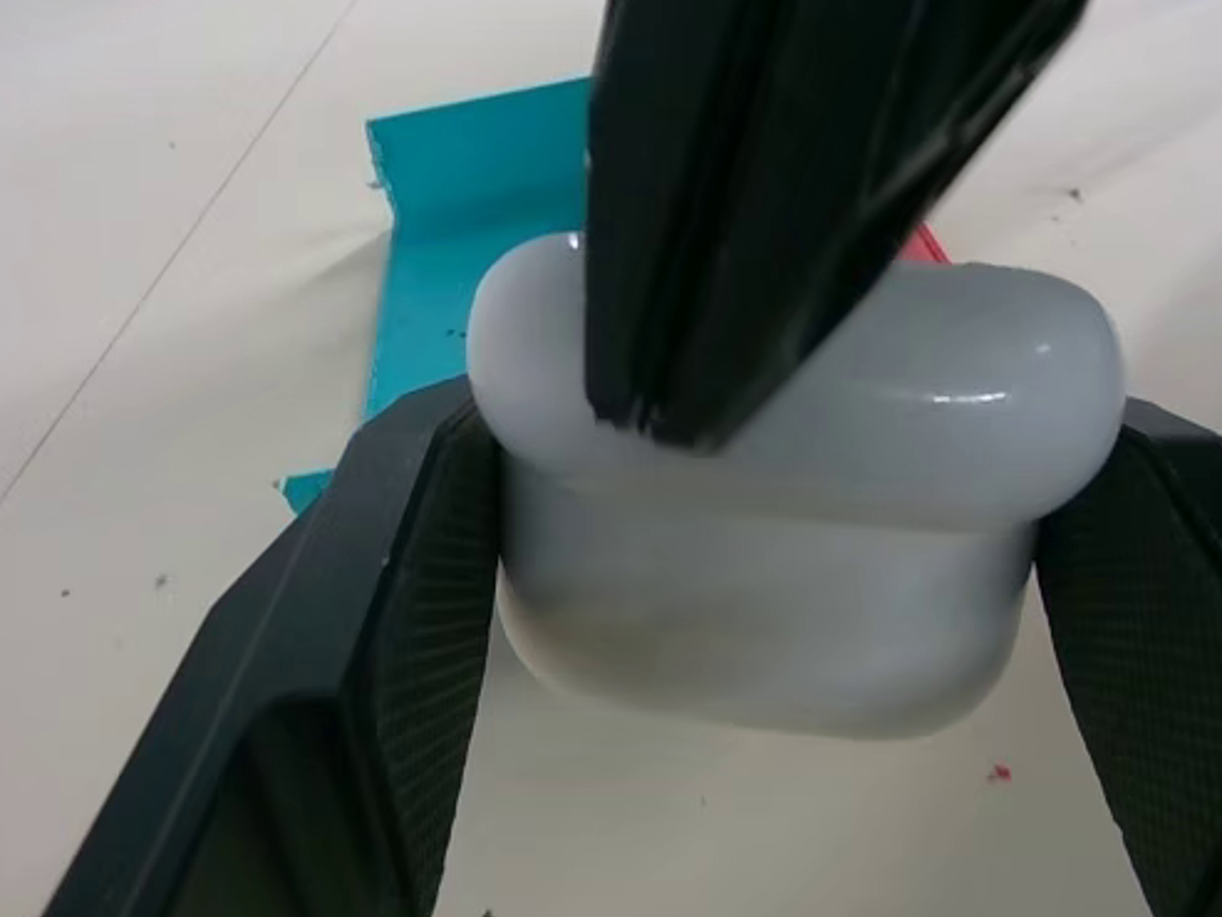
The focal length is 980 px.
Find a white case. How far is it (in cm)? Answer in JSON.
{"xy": [794, 491], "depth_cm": 7.3}
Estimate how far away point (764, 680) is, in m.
0.08
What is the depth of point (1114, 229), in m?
0.28
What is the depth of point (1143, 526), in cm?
7.3
